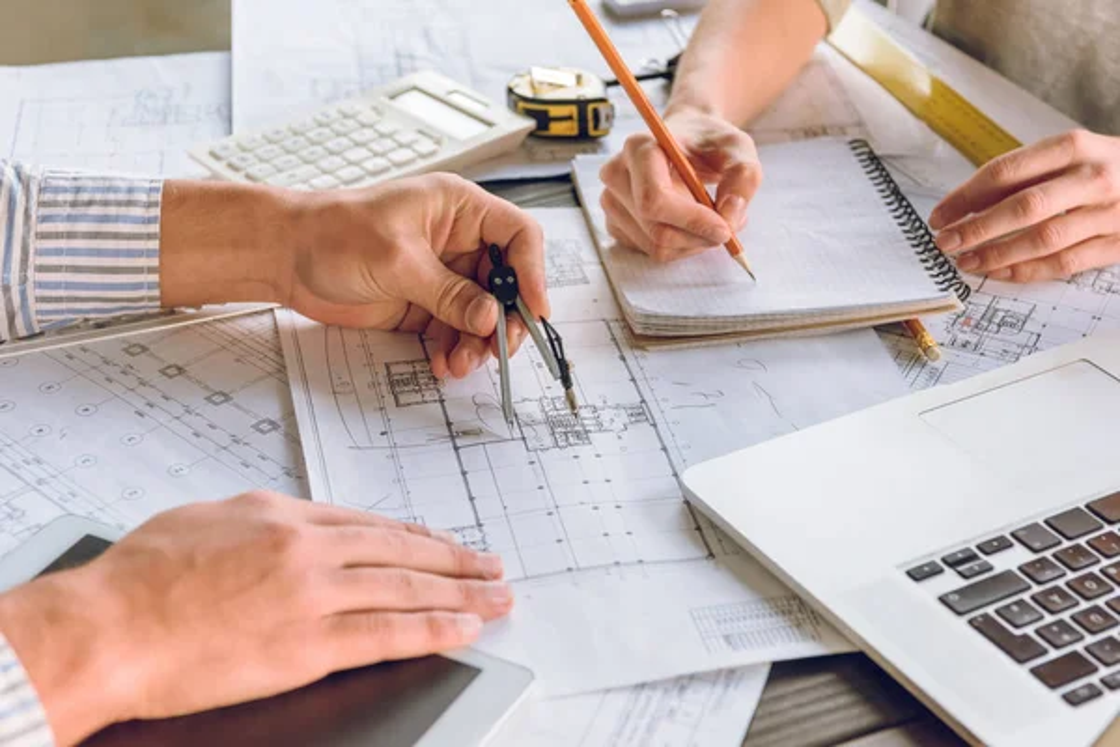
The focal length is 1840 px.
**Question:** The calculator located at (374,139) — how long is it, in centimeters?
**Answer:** 19.6 cm

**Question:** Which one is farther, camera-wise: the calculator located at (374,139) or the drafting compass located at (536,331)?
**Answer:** the calculator

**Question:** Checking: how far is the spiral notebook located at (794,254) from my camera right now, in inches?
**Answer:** 39.1 in

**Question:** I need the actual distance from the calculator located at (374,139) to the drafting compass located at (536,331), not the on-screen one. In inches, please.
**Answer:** 8.8 in

